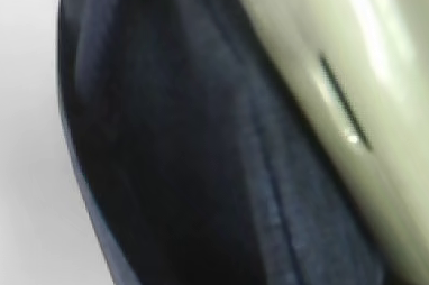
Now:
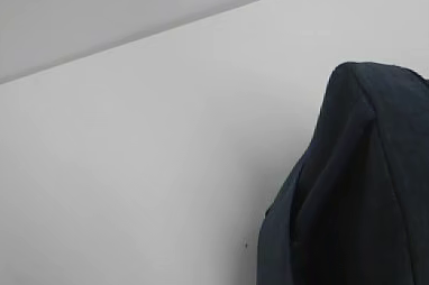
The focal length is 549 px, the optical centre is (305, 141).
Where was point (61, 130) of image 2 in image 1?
out of view
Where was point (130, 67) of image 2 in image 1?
out of view
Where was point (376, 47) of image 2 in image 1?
out of view
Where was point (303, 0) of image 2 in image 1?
out of view
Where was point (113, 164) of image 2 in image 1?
out of view
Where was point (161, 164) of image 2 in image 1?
out of view
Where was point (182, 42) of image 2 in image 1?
out of view
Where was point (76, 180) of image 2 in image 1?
out of view
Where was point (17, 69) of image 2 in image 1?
out of view
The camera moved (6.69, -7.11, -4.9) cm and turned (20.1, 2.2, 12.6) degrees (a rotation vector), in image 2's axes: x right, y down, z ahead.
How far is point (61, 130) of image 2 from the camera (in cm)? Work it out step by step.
In image 1: out of view, so can't triangulate
Depth ≈ 44.0 cm
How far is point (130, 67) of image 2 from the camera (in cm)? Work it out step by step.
In image 1: out of view, so can't triangulate
Depth ≈ 48.0 cm
